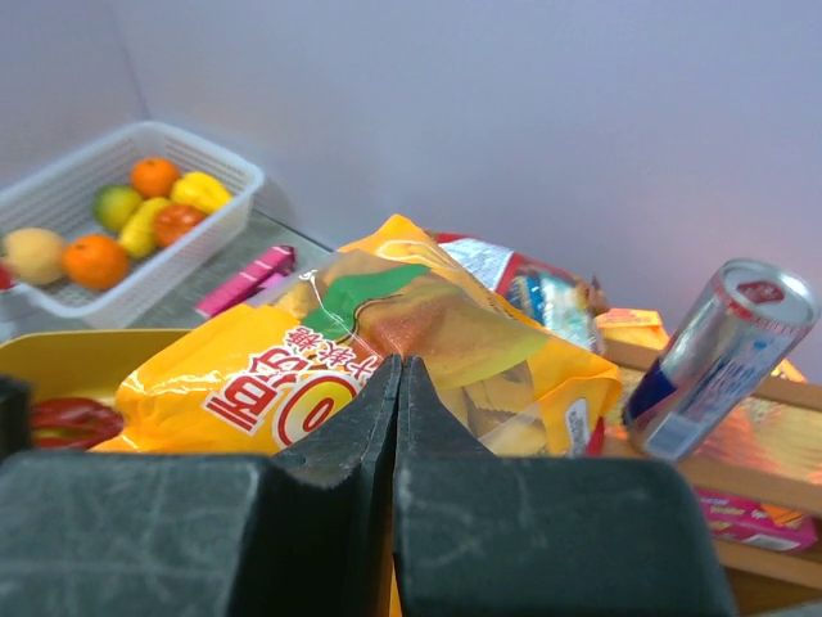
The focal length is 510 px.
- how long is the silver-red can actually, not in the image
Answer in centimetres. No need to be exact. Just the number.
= 14
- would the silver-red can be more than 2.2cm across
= Yep
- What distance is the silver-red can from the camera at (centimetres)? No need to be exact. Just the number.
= 25
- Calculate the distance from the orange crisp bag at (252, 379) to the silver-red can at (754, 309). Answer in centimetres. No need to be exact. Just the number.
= 24
